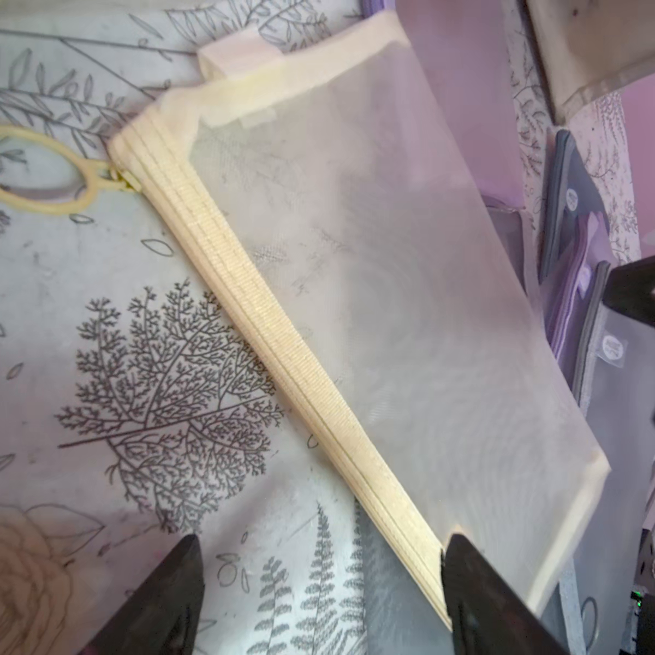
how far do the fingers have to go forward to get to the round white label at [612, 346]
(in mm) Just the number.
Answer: 159
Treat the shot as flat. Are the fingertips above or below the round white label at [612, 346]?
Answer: below
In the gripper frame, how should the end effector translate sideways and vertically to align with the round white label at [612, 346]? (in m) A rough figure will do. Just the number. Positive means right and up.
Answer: (0.19, -0.03)
